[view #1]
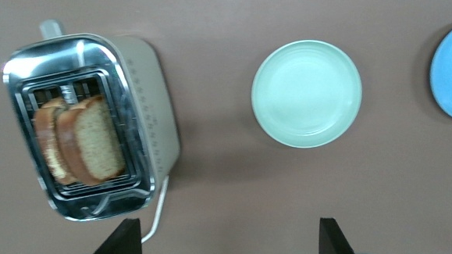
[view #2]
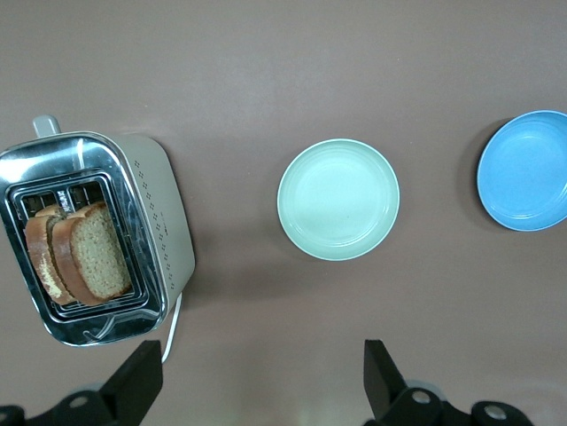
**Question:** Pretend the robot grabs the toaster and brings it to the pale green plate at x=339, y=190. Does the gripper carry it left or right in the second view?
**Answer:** Right

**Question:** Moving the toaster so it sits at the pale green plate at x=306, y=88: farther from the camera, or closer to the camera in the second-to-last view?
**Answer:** Farther

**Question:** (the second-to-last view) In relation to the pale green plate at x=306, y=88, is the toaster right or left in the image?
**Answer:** Left

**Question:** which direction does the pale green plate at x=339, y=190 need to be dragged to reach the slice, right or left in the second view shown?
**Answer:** Left

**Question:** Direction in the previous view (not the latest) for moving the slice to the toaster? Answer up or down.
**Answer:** Up

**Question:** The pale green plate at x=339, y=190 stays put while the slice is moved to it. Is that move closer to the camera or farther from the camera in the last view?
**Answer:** Farther

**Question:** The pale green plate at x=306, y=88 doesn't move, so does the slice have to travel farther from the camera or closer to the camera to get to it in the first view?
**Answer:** Farther

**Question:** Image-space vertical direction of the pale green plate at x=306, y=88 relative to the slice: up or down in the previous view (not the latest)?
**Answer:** Up

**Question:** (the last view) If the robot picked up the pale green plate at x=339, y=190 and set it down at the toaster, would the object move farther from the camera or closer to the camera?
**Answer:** Closer

